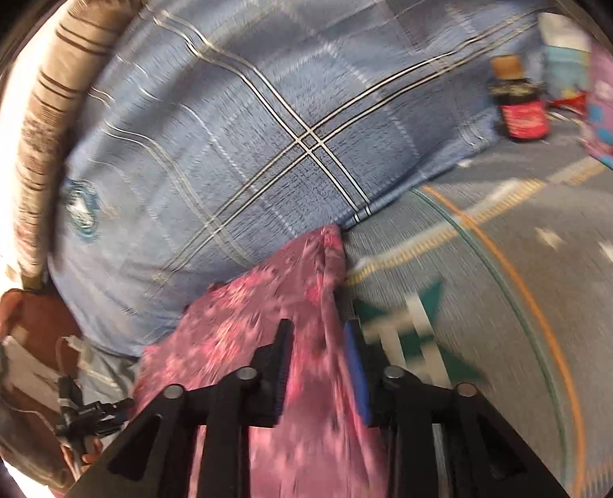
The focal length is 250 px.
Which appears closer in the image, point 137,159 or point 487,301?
point 487,301

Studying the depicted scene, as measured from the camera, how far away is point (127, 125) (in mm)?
236

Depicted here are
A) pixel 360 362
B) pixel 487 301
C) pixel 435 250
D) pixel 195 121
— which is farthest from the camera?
pixel 195 121

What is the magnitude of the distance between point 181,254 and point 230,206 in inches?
4.51

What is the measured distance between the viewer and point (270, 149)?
243 mm

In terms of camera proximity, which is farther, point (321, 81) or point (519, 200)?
point (321, 81)

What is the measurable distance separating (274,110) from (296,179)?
79 mm

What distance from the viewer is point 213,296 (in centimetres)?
34.5

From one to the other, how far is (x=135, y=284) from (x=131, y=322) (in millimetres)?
146

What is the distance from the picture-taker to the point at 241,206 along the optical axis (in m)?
0.28

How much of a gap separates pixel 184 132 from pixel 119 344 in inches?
23.27

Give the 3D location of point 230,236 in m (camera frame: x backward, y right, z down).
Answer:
(-0.302, -0.096, -0.016)

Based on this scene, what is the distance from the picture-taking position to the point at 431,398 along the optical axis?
65 mm

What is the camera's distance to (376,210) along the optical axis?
0.879 ft

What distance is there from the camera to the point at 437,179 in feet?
0.78

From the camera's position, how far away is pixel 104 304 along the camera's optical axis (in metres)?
0.42

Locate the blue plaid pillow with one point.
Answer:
(270, 139)

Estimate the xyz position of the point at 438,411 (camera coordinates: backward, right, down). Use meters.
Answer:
(-0.060, 0.044, 0.054)
